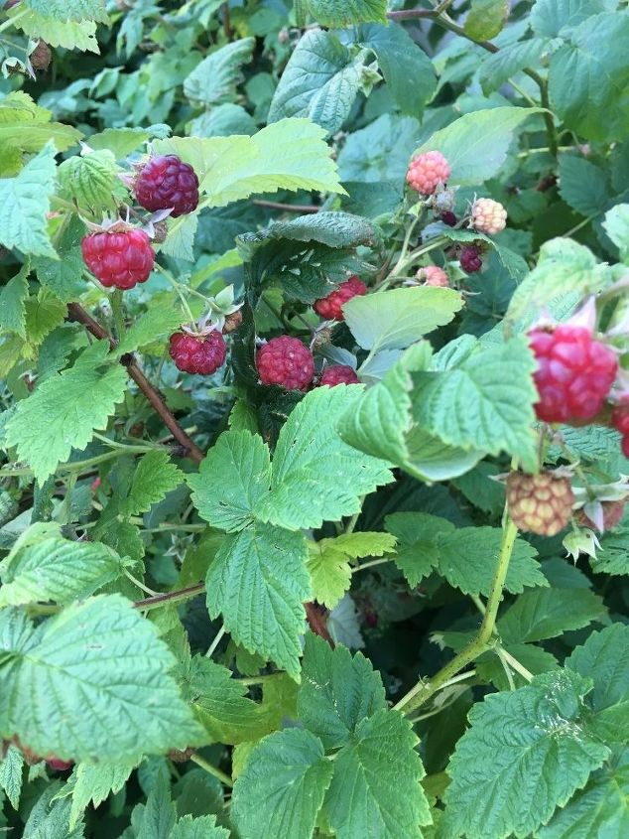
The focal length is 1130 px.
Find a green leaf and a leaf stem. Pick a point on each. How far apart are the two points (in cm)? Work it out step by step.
Green leaf: pixel (258, 161), depth ≈ 36.3 cm
Leaf stem: pixel (482, 632), depth ≈ 31.7 cm
Difference across the image ≈ 15.7 cm
Depth difference = 36.3 − 31.7 = 4.6 cm
Distance = √(difference across the image² + depth difference²) = √(15.7² + 4.6²) = 16.4 cm
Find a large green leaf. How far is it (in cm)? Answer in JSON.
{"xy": [263, 592], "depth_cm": 31.4}
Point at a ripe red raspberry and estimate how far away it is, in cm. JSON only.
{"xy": [570, 372], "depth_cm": 23.5}
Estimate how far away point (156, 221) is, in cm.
33.7
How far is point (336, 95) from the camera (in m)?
0.441
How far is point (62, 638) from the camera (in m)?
0.277
